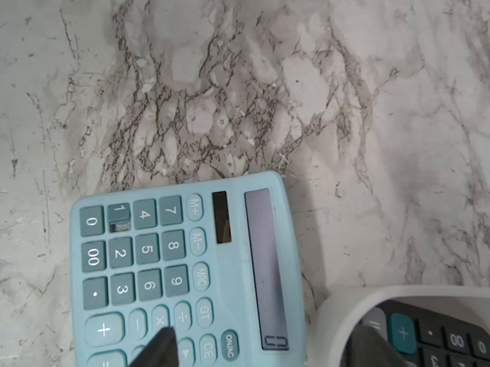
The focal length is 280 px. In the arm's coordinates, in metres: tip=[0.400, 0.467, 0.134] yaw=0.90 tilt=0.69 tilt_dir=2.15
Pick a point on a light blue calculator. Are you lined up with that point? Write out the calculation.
Light blue calculator: pixel (184, 257)
Where the gripper would land if lowered vertically: (226, 298)
Gap right in the image: about -0.027 m
Gap up in the image: about 0.023 m
Image right, in the arm's axes = (cos(yaw), sin(yaw)) = (cos(0.90), sin(0.90)) = (0.622, 0.783)
Image up, in the arm's axes = (-sin(yaw), cos(yaw)) = (-0.783, 0.622)
Move = gap right * image right + gap up * image up = -0.027 * (0.622, 0.783) + 0.023 * (-0.783, 0.622) = (-0.035, -0.007) m
Target = tip + move = (0.400, 0.467) + (-0.035, -0.007) = (0.365, 0.460) m
Length of the move = sqrt((-0.035)^2 + (-0.007)^2) = 0.036 m
Lined up (within 0.02 m)? 0.036 >= 0.02, so no
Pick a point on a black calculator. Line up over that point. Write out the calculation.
Black calculator: pixel (446, 348)
Where the gripper would land if lowered vertically: (226, 298)
Gap right in the image: about 0.138 m
Gap up in the image: about -0.029 m
Image right, in the arm's axes = (cos(yaw), sin(yaw)) = (cos(0.90), sin(0.90)) = (0.622, 0.783)
Image up, in the arm's axes = (-sin(yaw), cos(yaw)) = (-0.783, 0.622)
Move = gap right * image right + gap up * image up = 0.138 * (0.622, 0.783) + (-0.029) * (-0.783, 0.622) = (0.109, 0.090) m
Target = tip + move = (0.400, 0.467) + (0.109, 0.090) = (0.509, 0.557) m
Length of the move = sqrt(0.109^2 + 0.090^2) = 0.141 m
Lined up already (within 0.02 m)? 0.141 >= 0.02, so no
